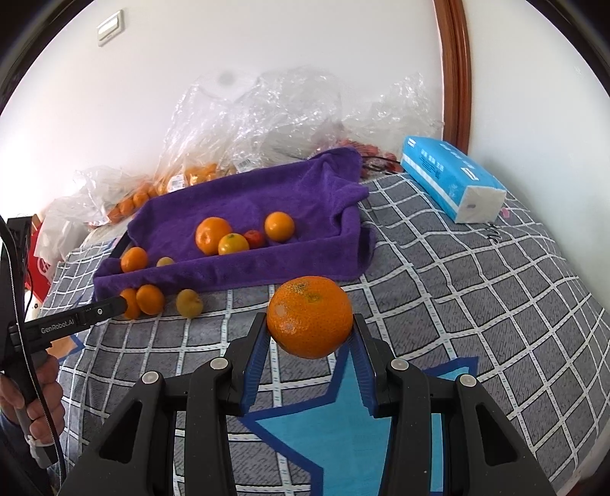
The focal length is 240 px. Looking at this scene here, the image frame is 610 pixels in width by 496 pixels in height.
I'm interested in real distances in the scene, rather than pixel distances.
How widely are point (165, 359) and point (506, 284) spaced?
12.82 inches

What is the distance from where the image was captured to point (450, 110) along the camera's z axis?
1.335ft

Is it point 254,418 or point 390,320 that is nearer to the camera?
point 254,418

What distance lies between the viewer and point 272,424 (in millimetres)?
121

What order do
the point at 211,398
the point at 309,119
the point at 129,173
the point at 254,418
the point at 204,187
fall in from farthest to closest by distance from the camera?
the point at 129,173, the point at 204,187, the point at 309,119, the point at 254,418, the point at 211,398

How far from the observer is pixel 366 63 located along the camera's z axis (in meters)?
0.36

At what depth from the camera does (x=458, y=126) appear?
0.42 meters

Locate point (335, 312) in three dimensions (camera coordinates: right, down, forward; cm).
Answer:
(1.1, 2.3, 10.1)

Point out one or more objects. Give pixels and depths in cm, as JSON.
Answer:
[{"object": "blue tissue pack", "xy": [454, 179], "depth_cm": 22.2}, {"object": "tray", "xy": [243, 198], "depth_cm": 34.3}, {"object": "checked cloth", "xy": [476, 305], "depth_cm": 16.2}]

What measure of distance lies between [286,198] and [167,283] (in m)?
0.20

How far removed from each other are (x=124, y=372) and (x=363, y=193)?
300mm

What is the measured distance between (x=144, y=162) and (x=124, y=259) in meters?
0.38

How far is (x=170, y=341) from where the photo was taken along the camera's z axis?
0.592 ft

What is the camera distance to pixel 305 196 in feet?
1.06

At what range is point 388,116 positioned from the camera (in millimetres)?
375

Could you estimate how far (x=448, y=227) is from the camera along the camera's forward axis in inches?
9.11

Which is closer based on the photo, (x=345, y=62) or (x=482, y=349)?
(x=482, y=349)

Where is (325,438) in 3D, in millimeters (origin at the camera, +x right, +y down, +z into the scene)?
(9, 108, 112)
